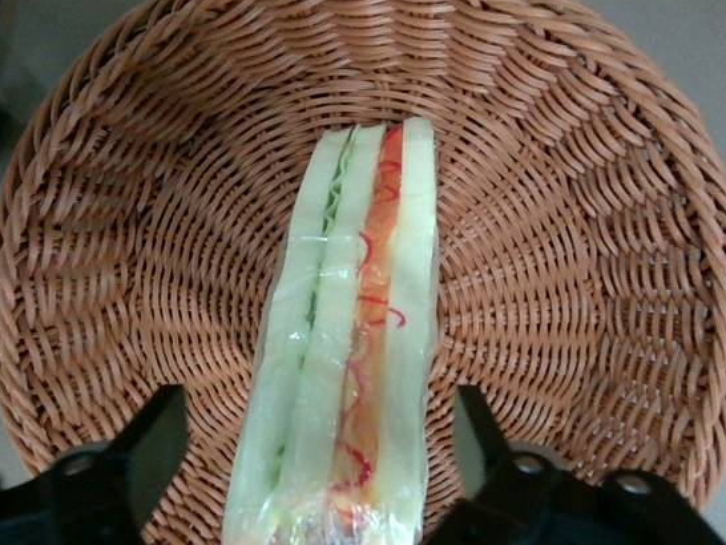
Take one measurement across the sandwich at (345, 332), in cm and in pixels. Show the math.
Real size ≈ 5.2 cm
Endpoints: (261, 327), (434, 338)
Size in the image = √((434 − 261)² + (338 − 327)²) = 173 px
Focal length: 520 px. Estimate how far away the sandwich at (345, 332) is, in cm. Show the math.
Distance = focal length × real size / size in the image = 520 × 5.2 / 173 = 15.6 cm
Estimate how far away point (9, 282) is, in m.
0.20
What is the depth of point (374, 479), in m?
0.13
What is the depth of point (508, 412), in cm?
23.5
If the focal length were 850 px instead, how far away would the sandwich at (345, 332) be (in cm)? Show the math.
Distance = focal length × real size / size in the image = 850 × 5.2 / 173 = 25.5 cm
